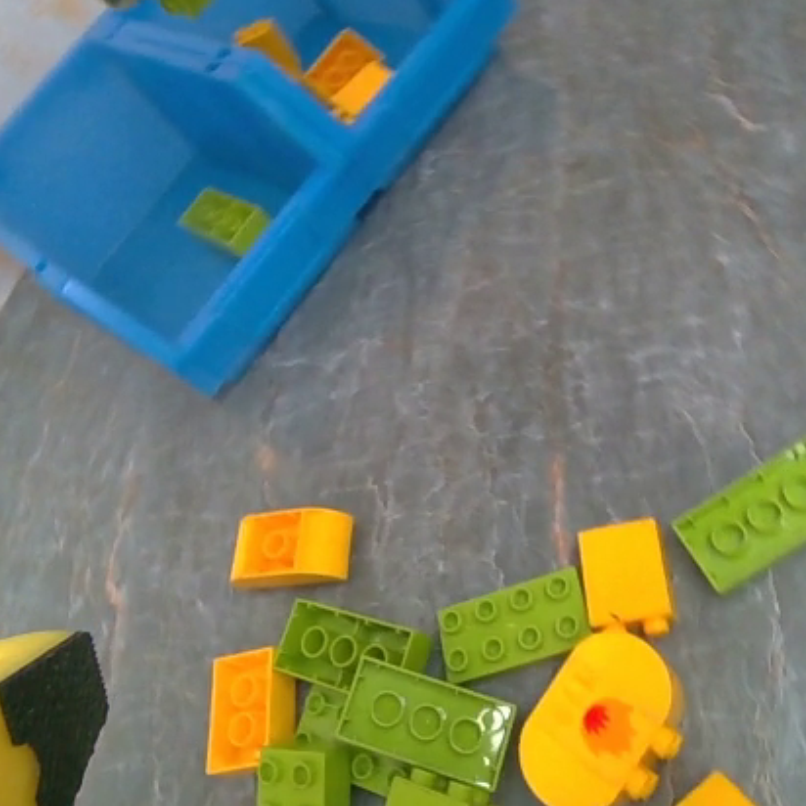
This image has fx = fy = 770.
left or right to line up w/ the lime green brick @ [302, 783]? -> left
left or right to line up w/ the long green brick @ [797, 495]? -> right
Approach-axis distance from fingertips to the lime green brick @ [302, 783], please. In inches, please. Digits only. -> 5.0
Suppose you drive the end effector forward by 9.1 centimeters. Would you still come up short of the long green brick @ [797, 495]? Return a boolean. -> True
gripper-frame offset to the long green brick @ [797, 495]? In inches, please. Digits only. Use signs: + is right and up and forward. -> (4.8, -3.6, 6.9)
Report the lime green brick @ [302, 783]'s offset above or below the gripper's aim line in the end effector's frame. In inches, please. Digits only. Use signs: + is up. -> -7.6
